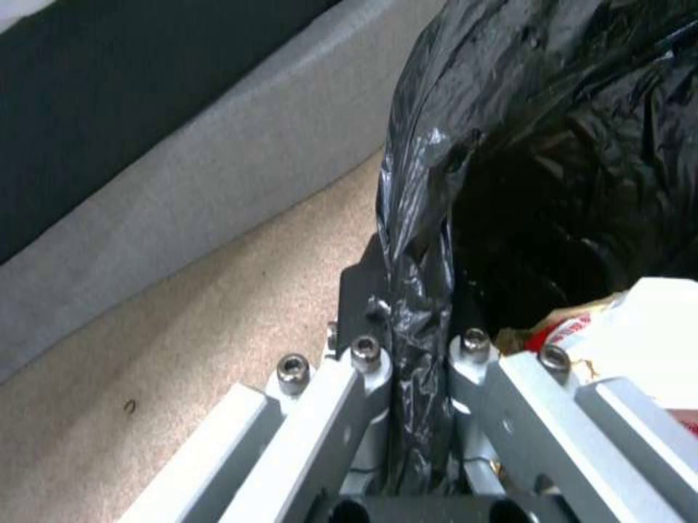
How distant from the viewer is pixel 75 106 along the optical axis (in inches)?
10.20

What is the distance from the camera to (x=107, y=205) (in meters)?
0.364

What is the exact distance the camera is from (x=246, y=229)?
452 millimetres

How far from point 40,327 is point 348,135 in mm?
423

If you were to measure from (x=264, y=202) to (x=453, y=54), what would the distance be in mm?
345

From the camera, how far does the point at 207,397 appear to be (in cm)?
41.7

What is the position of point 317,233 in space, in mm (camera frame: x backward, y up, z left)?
(-442, 31, 38)

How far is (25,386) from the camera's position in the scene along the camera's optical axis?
0.446 meters

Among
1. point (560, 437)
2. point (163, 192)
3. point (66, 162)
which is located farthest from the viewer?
point (163, 192)

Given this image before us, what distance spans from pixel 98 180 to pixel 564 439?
35.3 centimetres

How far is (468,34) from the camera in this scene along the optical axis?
0.108 meters

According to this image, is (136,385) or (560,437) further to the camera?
(136,385)

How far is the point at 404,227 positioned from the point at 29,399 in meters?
0.551

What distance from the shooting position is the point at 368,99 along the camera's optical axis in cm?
41.3

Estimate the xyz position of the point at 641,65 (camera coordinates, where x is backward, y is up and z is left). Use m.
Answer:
(-0.140, 0.061, -0.118)

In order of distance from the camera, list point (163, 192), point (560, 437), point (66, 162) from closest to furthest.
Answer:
point (560, 437), point (66, 162), point (163, 192)

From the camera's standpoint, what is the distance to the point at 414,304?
0.102 metres

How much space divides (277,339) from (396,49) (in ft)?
0.939

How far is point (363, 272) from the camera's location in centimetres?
12.1

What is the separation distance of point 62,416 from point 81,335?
81 millimetres

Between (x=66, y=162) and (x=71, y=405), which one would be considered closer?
(x=66, y=162)

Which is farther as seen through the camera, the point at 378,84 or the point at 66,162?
the point at 378,84

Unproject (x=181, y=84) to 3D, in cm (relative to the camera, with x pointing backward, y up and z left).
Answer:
(-29.9, 11.7, 14.2)
